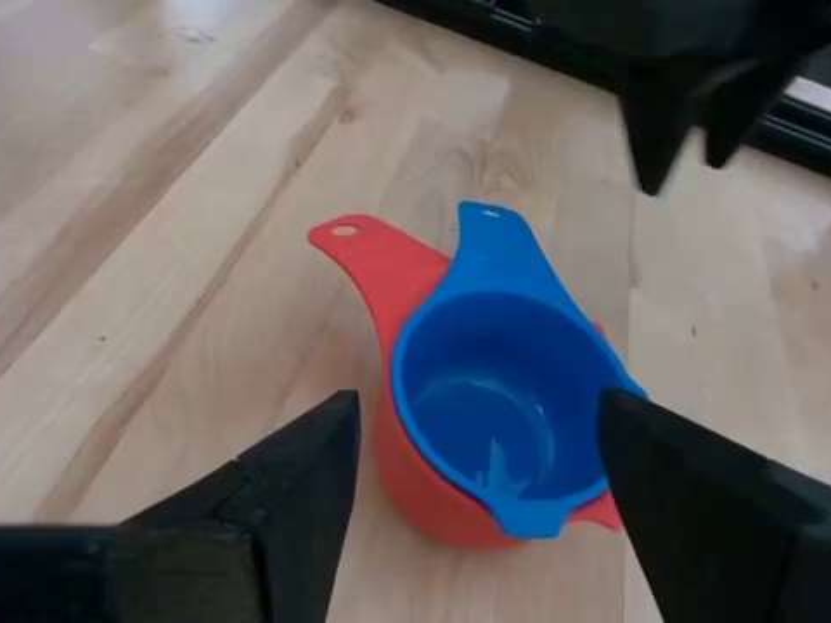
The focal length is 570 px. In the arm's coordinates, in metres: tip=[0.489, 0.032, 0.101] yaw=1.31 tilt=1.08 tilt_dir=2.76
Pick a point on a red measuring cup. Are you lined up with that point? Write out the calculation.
Red measuring cup: at (425, 499)
Going straight down, the gripper lands at: (380, 569)
Gap right in the image ≈ 0.009 m
Gap up in the image ≈ 0.016 m
Image right, in the arm's axes = (cos(yaw), sin(yaw)) = (cos(1.31), sin(1.31)) = (0.258, 0.966)
Image up, in the arm's axes = (-sin(yaw), cos(yaw)) = (-0.966, 0.258)
Move = gap right × image right + gap up × image up = 0.009 × (0.258, 0.966) + 0.016 × (-0.966, 0.258) = (-0.013, 0.013) m
Goal = tip + move = (0.489, 0.032) + (-0.013, 0.013) = (0.476, 0.045) m
Length of the move = √((-0.013)² + 0.013²) = 0.018 m
Lined up (within 0.02 m)? 0.018 < 0.02, so yes
